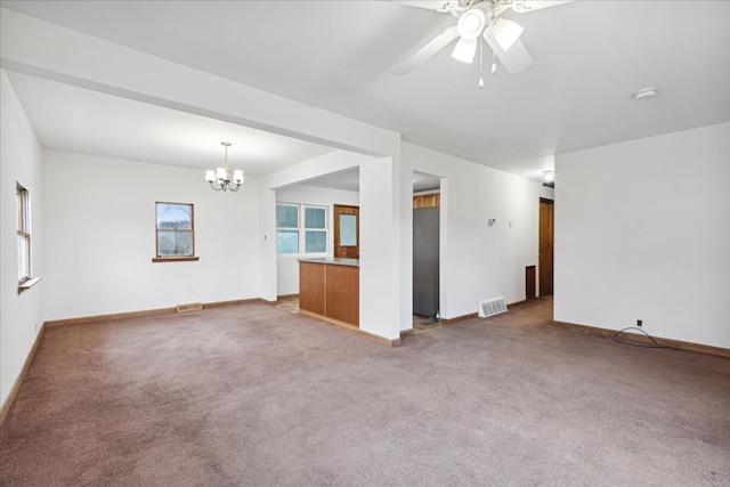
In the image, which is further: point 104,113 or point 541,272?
point 541,272

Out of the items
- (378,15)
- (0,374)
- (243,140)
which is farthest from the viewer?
(243,140)

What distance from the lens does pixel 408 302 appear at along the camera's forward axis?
4570 mm

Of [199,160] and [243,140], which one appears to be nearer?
[243,140]

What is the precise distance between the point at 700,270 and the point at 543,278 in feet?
11.5

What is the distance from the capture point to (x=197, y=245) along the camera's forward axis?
6250 mm

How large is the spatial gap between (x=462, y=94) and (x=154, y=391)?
3633 millimetres

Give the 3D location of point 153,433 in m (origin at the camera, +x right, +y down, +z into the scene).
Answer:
(-1.39, 1.25, 2.25)

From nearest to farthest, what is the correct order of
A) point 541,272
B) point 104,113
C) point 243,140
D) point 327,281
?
point 104,113, point 243,140, point 327,281, point 541,272

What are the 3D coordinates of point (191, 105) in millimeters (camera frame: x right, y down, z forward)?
(-1303, -1034, 2568)

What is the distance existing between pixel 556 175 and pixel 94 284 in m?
7.15

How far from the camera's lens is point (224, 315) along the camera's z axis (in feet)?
18.9

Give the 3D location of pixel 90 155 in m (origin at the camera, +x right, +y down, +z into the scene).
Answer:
(-4.14, -1.32, 5.17)

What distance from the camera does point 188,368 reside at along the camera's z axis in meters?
3.39

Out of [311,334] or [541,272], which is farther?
[541,272]

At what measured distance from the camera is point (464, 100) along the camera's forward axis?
3.11 metres

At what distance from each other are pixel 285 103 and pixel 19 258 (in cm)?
315

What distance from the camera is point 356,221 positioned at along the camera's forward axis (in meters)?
8.73

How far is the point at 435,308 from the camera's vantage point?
5387 millimetres

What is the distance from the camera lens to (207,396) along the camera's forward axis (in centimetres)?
279

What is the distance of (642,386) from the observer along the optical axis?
9.76ft

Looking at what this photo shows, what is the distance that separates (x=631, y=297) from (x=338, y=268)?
3.89 meters

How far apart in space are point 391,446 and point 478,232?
424cm
